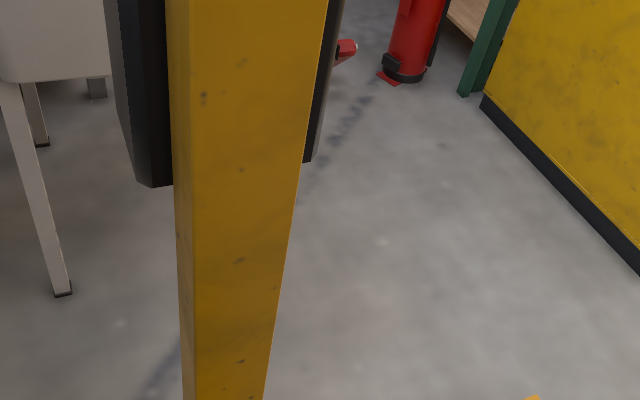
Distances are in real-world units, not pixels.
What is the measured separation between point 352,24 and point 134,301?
147.3cm

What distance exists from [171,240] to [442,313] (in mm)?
656

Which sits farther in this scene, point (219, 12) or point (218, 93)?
point (218, 93)

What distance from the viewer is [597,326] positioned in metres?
1.356

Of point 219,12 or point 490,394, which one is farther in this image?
point 490,394

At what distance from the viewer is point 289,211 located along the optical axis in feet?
1.086

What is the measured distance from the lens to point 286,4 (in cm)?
23.6

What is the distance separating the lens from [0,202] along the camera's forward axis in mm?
1358

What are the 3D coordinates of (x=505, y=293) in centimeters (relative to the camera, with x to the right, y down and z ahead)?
(45.0, 22.7, 138.7)

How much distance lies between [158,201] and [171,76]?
1.198 meters

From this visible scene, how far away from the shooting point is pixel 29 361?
43.02 inches

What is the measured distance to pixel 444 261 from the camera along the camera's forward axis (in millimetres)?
1432

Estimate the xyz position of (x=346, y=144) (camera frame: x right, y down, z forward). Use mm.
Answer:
(79, -166, 1708)

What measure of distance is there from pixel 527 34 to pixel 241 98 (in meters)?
1.638

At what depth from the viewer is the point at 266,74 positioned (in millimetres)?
257

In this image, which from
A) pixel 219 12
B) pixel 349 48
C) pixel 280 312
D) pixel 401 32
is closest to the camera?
pixel 219 12

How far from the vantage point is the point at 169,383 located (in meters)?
1.102

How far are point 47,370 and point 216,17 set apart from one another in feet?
3.472

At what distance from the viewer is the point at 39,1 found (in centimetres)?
77.4

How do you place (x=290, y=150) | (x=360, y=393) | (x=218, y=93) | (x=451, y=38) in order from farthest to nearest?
(x=451, y=38) → (x=360, y=393) → (x=290, y=150) → (x=218, y=93)

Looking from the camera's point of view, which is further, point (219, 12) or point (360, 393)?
point (360, 393)

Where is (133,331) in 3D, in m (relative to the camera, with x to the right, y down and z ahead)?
(-0.382, 0.269, 1.169)

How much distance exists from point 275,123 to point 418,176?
140.6 cm
